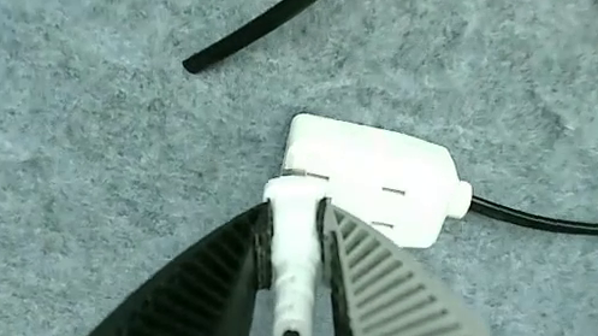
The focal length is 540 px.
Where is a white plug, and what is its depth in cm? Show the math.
Pixel: (394, 180)
Edges: (295, 117), (454, 217)
Size in the image = √((454 - 295)² + (217 - 117)²) = 188 px
Physical size ≈ 5.6 cm
Distance from the camera = focal length · physical size / size in the image = 540 · 5.6 / 188 = 16.1 cm
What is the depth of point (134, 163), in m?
0.173
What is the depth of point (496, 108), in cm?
16.3
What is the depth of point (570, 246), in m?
0.183
